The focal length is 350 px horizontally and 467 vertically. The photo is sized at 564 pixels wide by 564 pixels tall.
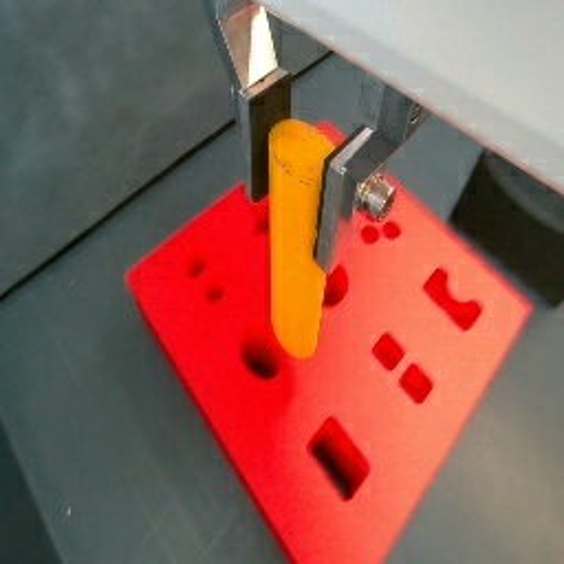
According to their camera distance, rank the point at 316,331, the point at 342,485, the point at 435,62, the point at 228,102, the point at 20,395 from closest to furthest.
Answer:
1. the point at 435,62
2. the point at 316,331
3. the point at 342,485
4. the point at 20,395
5. the point at 228,102

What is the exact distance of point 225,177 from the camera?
38.6cm

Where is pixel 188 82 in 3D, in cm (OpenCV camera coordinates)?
(-9.8, -17.0, 38.6)

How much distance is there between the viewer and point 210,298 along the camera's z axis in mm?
277

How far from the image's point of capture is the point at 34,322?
0.991ft

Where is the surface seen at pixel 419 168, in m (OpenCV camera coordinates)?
(0.170, -0.103, 0.405)

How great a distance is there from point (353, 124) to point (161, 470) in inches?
14.25

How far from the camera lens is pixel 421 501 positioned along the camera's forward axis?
0.25m

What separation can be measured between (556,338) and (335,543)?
26.5 centimetres

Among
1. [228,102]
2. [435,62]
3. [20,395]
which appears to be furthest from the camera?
[228,102]

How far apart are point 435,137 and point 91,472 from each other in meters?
0.45

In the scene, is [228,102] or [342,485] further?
[228,102]

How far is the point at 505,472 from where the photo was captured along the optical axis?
264 mm

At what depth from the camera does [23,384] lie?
0.28 meters

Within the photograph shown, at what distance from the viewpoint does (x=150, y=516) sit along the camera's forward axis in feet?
0.79

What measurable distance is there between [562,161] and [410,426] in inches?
7.60

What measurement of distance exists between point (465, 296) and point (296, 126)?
203 mm

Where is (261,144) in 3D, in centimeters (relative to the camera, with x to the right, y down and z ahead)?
(-0.6, -4.3, 14.0)

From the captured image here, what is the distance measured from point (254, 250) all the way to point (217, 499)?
5.67 inches

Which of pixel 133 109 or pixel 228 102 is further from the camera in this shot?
pixel 228 102

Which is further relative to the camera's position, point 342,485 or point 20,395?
point 20,395

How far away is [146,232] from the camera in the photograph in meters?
0.35

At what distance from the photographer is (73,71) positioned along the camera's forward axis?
324 mm
